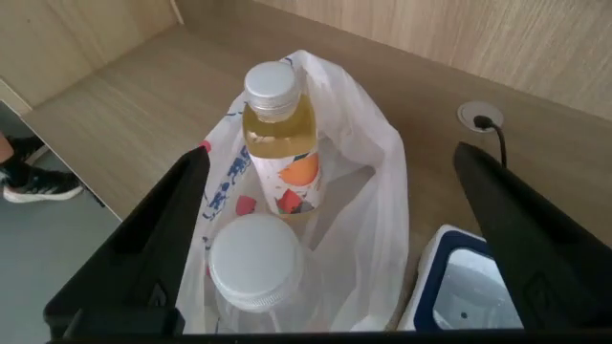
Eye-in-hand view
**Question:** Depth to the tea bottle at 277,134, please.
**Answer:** 250 mm

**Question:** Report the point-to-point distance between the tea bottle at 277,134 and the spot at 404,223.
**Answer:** 168 mm

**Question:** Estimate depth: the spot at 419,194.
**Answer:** 387 mm

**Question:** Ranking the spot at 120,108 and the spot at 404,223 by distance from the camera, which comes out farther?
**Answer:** the spot at 120,108

